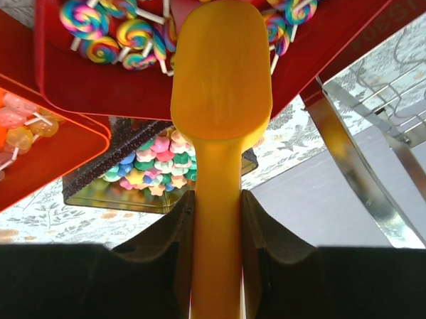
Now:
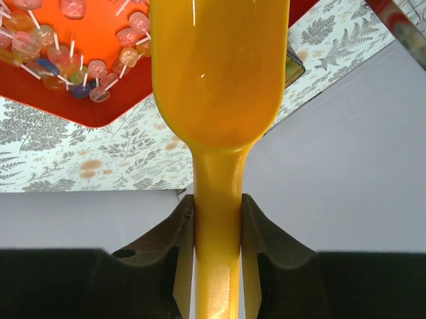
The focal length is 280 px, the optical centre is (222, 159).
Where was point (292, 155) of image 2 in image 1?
hidden
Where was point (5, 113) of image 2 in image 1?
out of view
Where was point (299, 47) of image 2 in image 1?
hidden
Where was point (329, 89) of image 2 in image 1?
[301, 165]
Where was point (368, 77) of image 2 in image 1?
hidden
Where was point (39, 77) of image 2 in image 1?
out of view
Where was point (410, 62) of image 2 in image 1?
[390, 150]
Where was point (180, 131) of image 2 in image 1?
moved
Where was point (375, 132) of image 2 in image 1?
[346, 224]
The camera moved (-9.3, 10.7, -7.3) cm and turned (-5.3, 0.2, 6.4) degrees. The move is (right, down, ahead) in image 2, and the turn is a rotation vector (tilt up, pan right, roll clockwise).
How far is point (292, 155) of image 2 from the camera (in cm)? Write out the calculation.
Match in image 1: hidden, so can't triangulate
Depth ≈ 72.9 cm
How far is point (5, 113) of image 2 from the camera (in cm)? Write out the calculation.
Match in image 1: out of view, so can't triangulate
Depth ≈ 34.4 cm
